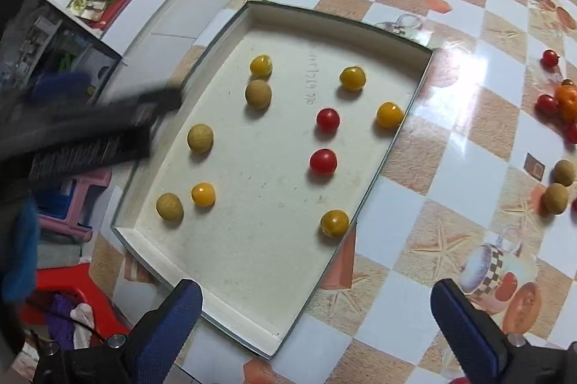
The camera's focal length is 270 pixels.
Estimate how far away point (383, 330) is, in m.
0.202
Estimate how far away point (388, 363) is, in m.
0.197
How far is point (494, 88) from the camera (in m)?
0.211
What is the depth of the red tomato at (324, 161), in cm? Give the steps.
Real size ≈ 2.1 cm
Opposite edges: (309, 161), (337, 161)
Size in pixels = 337 - 309 = 28 px
Depth = focal length * real size / size in pixels = 270 * 2.1 / 28 = 20.2 cm
